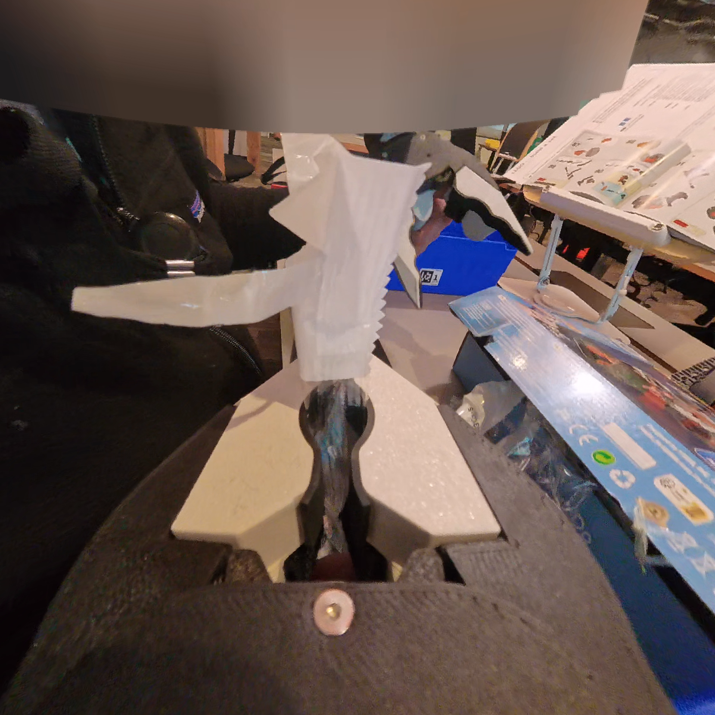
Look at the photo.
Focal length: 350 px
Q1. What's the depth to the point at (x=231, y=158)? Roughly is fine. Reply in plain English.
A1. The image puts the point at (x=231, y=158) at a depth of 252 cm.

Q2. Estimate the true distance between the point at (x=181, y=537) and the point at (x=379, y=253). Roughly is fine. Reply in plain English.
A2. Measured in 3D, the distance from the point at (x=181, y=537) to the point at (x=379, y=253) is 7 cm.

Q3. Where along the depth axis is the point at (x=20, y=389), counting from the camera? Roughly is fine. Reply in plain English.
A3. The distance from the camera to the point at (x=20, y=389) is 13 cm.

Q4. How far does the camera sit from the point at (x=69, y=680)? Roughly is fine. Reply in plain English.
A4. Seen from the camera, the point at (x=69, y=680) lies at a depth of 4 cm.

